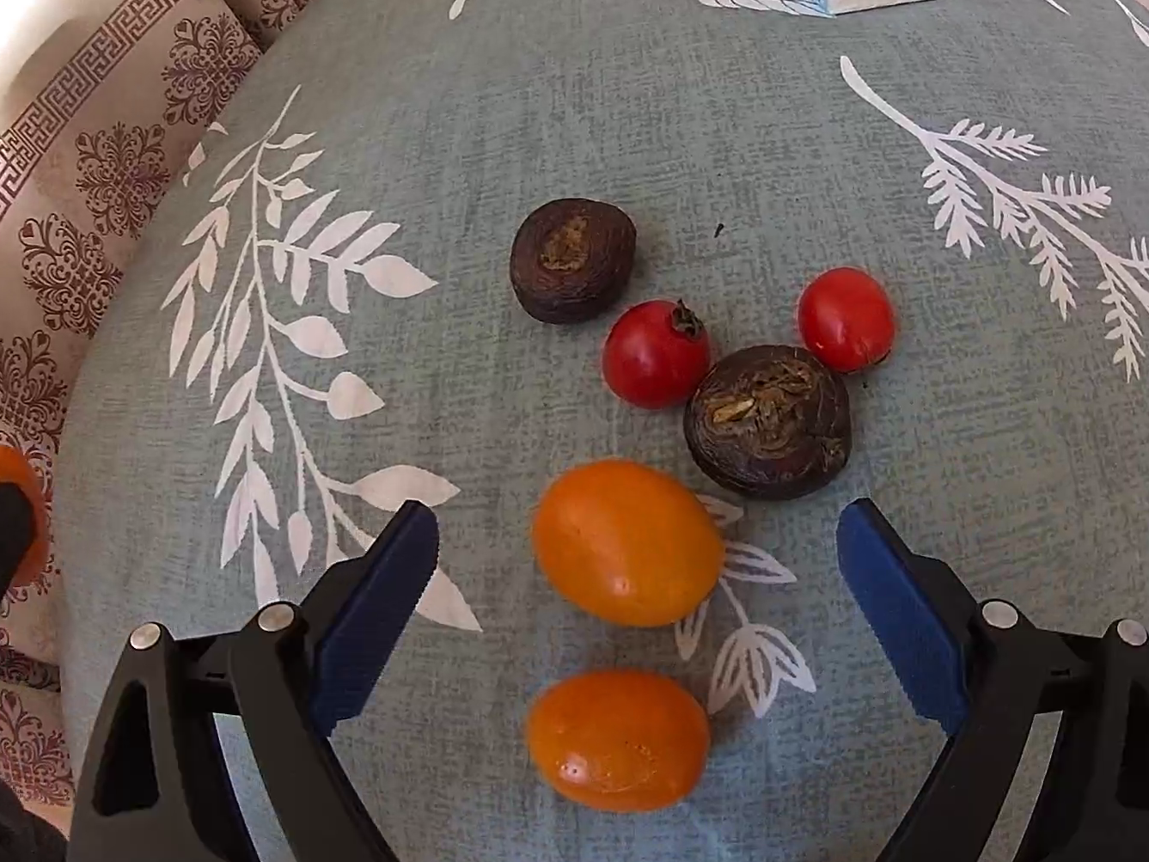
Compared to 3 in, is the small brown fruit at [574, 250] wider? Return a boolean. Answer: false
